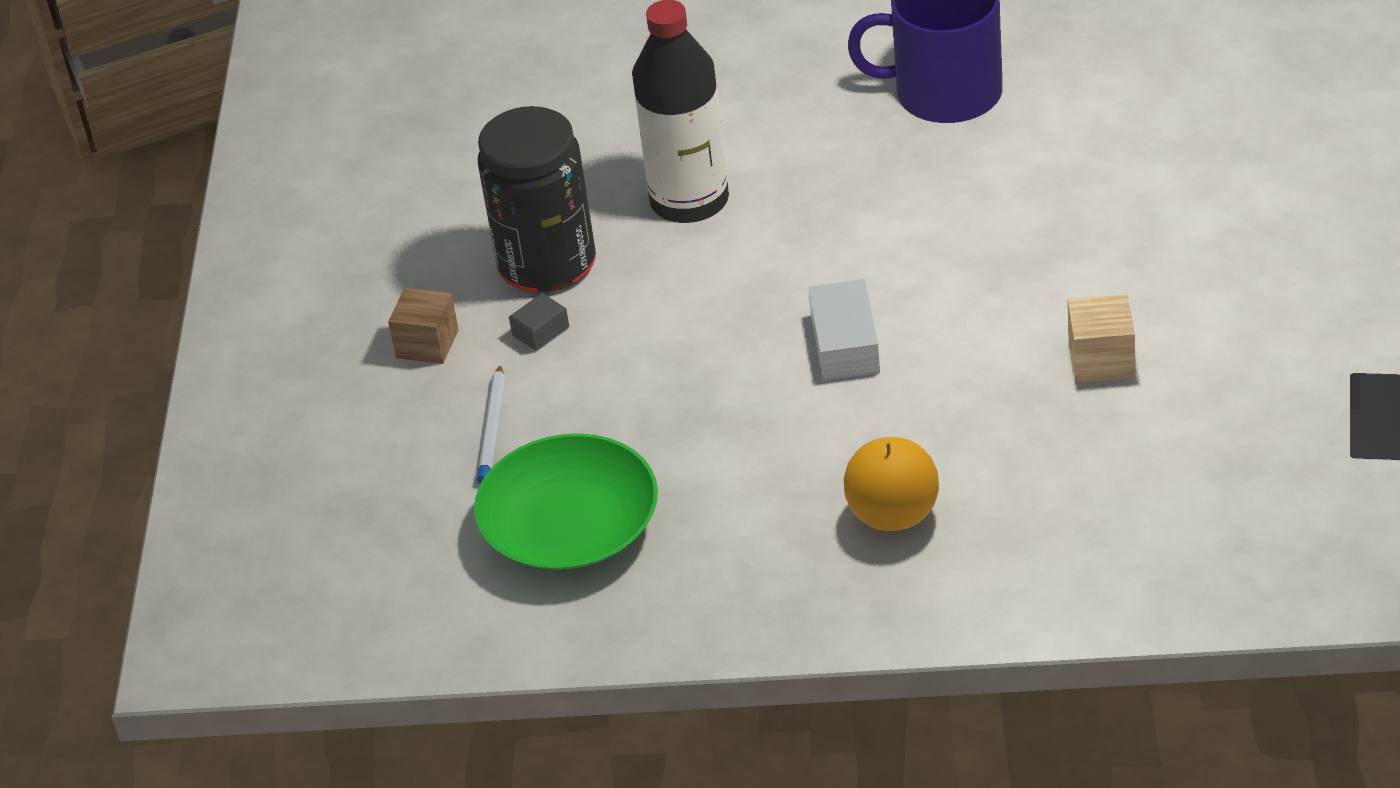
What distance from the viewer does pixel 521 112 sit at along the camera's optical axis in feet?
7.998

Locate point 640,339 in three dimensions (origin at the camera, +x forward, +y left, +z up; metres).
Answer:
(2.437, 0.045, 0.041)

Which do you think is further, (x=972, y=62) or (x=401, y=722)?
(x=972, y=62)

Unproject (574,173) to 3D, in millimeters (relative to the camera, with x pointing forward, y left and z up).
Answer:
(2421, 94, 166)

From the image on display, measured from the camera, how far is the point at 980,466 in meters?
2.309

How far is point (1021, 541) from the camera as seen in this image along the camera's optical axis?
2254 millimetres

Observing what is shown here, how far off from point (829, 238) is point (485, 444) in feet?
1.091

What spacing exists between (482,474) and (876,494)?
299 mm

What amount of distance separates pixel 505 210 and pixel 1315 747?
123.5 cm

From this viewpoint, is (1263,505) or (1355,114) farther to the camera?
(1355,114)

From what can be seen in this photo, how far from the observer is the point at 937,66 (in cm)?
254.5

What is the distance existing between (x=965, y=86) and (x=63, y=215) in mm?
1792

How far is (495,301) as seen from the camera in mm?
2483

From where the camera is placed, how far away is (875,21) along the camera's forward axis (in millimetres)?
2561

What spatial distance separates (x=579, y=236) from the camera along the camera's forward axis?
8.067ft

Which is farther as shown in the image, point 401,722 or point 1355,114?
point 1355,114

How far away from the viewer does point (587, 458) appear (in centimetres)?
233.3

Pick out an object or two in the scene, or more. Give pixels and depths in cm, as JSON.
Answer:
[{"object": "jar", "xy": [536, 199], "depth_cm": 241.2}, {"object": "block", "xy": [539, 321], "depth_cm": 242.9}]
